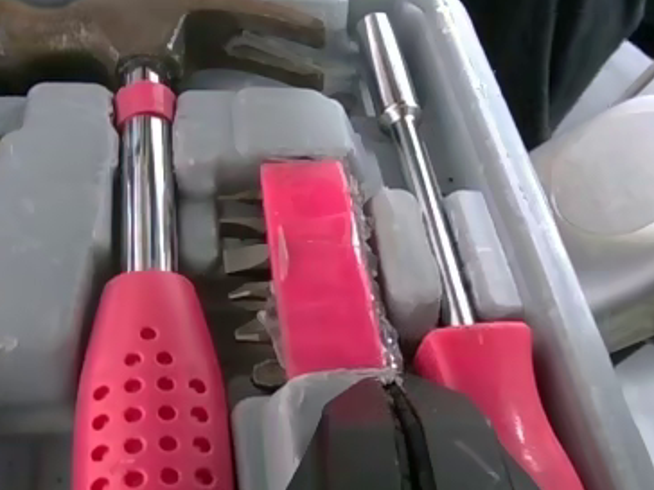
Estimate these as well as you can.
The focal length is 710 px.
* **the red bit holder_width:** 16 mm
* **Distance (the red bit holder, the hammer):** 37 mm
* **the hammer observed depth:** 94 mm
